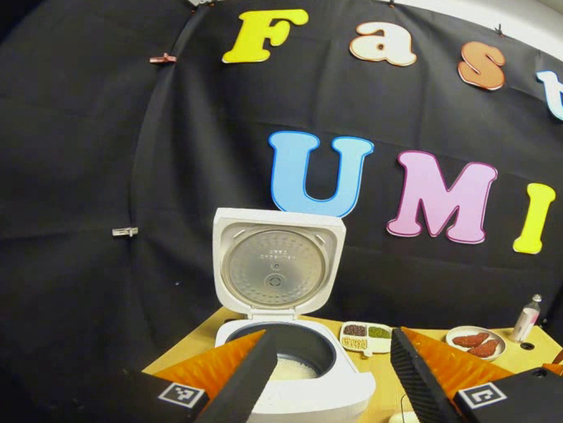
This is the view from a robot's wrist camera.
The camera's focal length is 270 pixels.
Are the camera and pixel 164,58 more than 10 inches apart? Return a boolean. True
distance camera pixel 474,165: 26.9 inches.
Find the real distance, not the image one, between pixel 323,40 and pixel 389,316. 45.4 inches.
